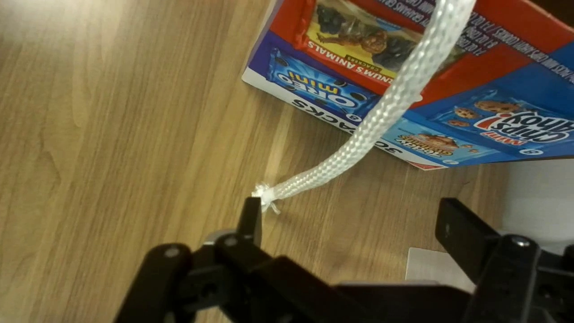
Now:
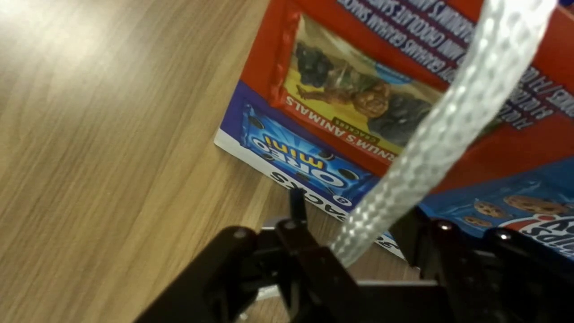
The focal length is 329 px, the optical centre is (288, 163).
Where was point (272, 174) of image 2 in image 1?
[294, 101]
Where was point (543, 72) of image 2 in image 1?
[488, 18]
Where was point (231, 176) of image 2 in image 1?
[259, 106]
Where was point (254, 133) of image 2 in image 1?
[280, 69]
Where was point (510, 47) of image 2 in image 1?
[453, 17]
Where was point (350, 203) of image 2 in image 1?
[360, 119]
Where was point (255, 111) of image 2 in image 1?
[281, 52]
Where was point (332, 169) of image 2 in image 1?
[345, 93]
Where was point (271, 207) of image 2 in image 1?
[295, 128]
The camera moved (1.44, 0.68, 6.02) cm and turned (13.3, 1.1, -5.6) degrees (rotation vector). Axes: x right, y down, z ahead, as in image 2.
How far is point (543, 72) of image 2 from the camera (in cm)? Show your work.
Same point in image 1: (488, 18)
Lens distortion: small
Without the rotation = (488, 18) rotated by (-13.3, -1.1, 5.6) degrees = (476, 121)
Disparity in x = 476 - 543 = -67 px
Pixels from centre = 476 - 288 = 188 px
Depth = (focal length · move right - pixels from centre · move ahead) / disparity = (329 · 1.44 - 188 · 6.02) / (-67) = (473.76 - 1131.76) / (-67) = -658 / (-67) = 9.8 cm
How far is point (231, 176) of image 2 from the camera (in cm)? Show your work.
Same point in image 1: (259, 106)
Lens distortion: small
Without the rotation = (259, 106) rotated by (-13.3, -1.1, 5.6) degrees = (255, 180)
Disparity in x = 255 - 231 = 24 px
Pixels from centre = 255 - 288 = -33 px
Depth = (focal length · move right - pixels from centre · move ahead) / disparity = (329 · 1.44 - (-33) · 6.02) / 24 = (473.76 - (-198.66)) / 24 = 672.42 / 24 = 28.0 cm
